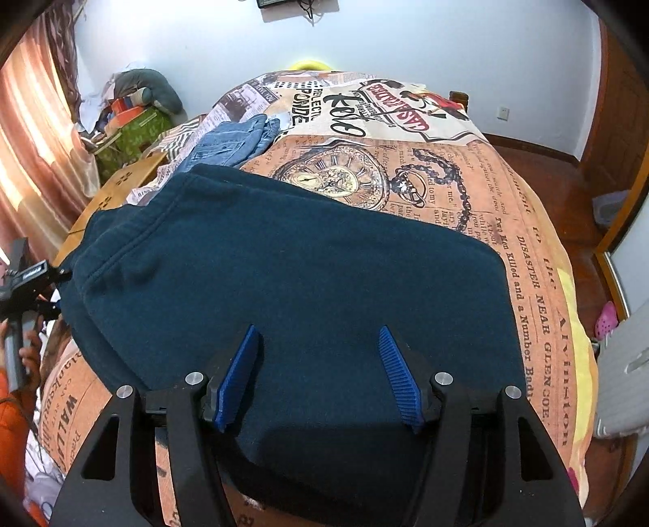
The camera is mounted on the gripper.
> From this vantage point, how far off is point column 305, row 90, in inches? Format: JSON
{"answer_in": 21.2}
> Depth-wise, the newspaper-print bedspread at column 527, row 227 or point column 402, row 73: which comes first? Format: JSON
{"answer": "newspaper-print bedspread at column 527, row 227"}
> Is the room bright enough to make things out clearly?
Yes, the room is well lit and most things are clear, with light coming through the curtains on the left.
> the depth at point column 475, row 254, in inches? Format: JSON
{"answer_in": 5.9}
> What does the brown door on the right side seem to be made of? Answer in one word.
Wood
> What's the distance to point column 421, row 163 from the camera position, in inches? Format: JSON
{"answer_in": 10.8}
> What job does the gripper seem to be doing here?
It seems to be handling or folding a dark piece of cloth laid out on a bed.
